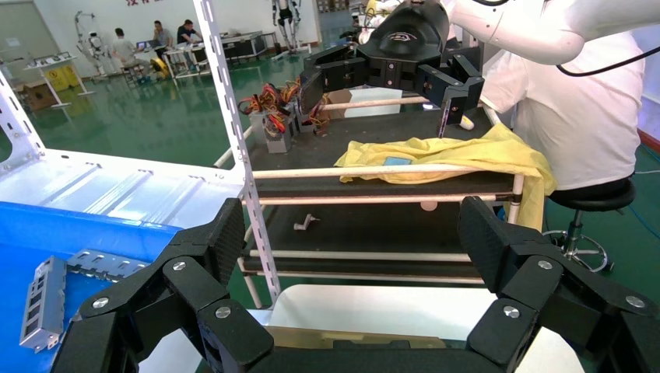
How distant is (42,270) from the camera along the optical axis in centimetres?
43.1

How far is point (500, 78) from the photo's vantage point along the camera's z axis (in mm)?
1274

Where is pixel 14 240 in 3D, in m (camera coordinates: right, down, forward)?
(-0.468, 0.074, 0.496)

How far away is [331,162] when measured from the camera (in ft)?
4.40

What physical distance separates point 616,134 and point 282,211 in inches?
54.60

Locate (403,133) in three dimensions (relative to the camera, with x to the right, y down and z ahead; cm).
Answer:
(31.2, -24.7, 145.6)

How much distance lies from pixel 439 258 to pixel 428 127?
557 mm

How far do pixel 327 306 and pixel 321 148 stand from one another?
83.3 cm

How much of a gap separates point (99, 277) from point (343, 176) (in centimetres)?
82.3

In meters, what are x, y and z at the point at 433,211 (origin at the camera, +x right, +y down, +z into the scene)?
(0.486, 0.099, 1.596)

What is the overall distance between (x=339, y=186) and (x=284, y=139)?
40.7cm

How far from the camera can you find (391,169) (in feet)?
3.65

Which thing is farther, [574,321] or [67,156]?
[67,156]

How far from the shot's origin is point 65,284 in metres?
0.42

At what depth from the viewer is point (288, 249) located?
4.804 feet

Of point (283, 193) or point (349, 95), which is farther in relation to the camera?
point (349, 95)

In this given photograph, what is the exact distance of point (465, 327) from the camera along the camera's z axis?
710 mm

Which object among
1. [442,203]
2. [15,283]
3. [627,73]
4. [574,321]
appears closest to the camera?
[574,321]

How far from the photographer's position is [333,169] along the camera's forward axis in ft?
3.85

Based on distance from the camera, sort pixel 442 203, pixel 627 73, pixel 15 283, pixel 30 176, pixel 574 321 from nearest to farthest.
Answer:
1. pixel 574 321
2. pixel 15 283
3. pixel 30 176
4. pixel 627 73
5. pixel 442 203

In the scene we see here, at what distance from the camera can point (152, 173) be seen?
69.9cm

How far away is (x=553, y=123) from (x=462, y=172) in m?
0.46
